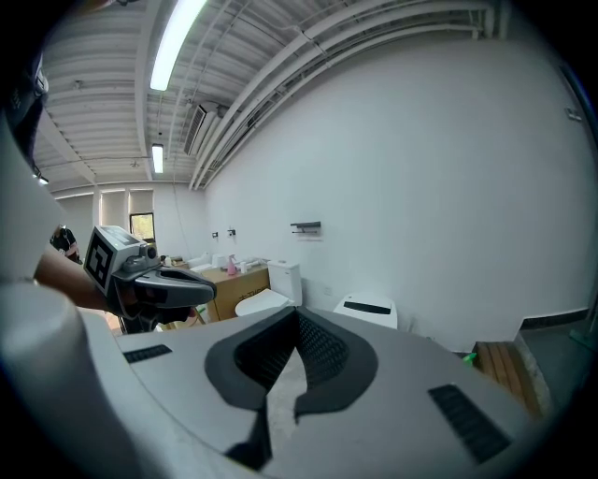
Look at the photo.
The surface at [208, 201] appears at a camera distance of 3.72 meters.
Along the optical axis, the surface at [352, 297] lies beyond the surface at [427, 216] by 0.24 meters.
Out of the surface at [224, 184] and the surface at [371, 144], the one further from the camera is the surface at [224, 184].
